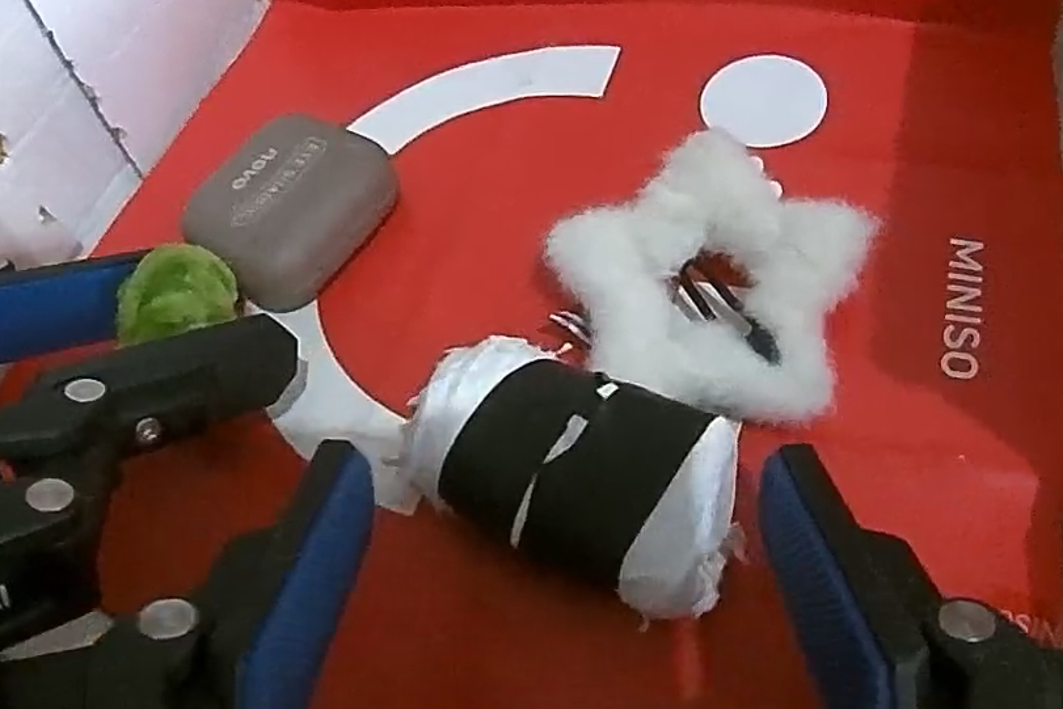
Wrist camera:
1. Horizontally in the photo, is the path from the black-taped white roll to the green pompom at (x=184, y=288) to the right or to the left?
left
2. is a 1 cm opening between the fingers too small for the black-taped white roll? Return a boolean.
true
